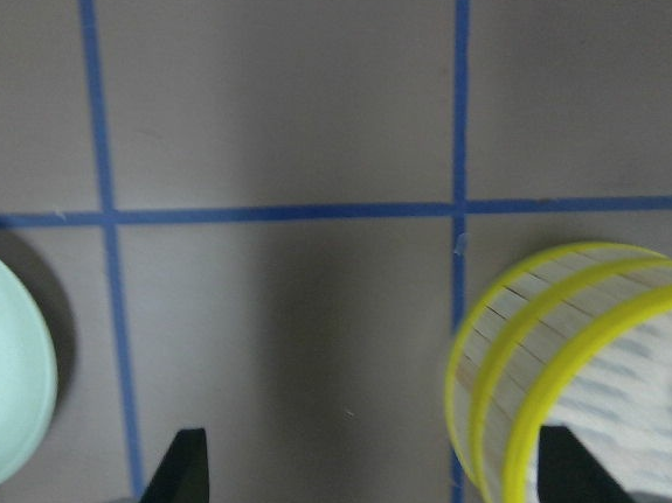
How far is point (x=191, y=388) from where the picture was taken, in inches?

about 15.5 in

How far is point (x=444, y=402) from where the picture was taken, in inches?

about 16.0 in

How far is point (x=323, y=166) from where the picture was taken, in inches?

about 14.6 in

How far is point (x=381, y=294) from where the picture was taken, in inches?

about 15.4 in

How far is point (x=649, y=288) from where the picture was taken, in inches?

about 11.7 in

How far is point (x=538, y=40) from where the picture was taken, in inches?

about 14.5 in

